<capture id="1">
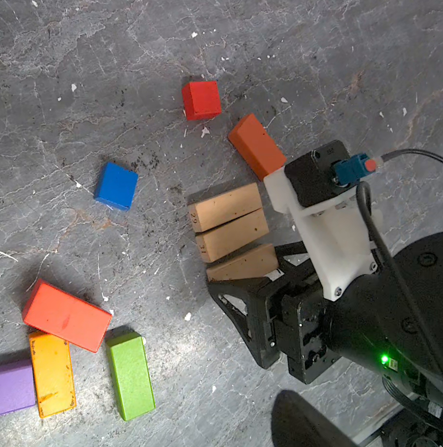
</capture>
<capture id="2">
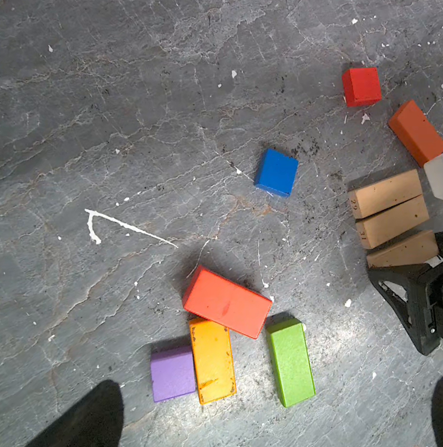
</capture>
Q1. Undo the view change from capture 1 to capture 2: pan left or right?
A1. right

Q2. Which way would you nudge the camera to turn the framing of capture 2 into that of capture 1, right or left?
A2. right

